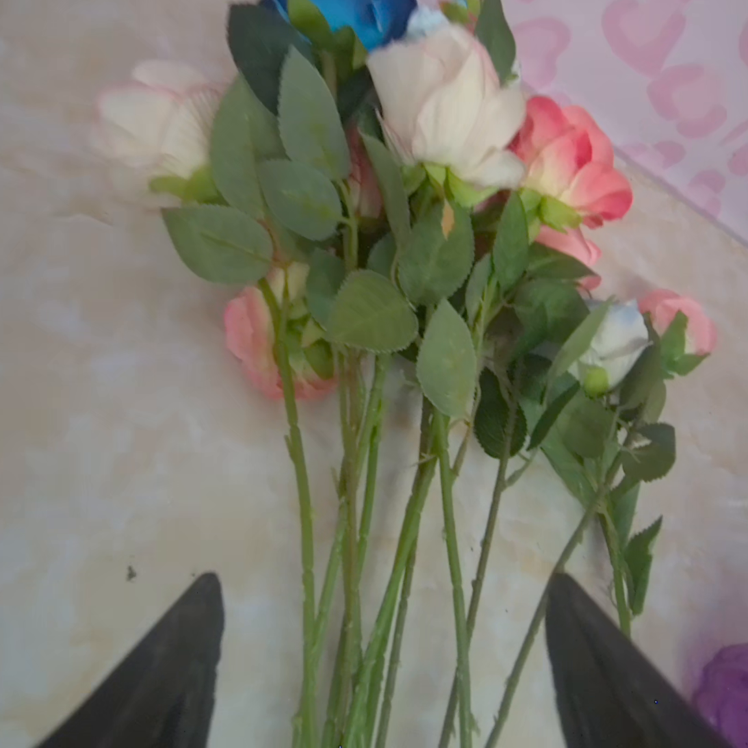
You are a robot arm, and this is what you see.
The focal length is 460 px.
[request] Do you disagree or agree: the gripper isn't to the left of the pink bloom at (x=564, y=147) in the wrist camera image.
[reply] Disagree
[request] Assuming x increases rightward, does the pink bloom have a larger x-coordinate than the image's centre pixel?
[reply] Yes
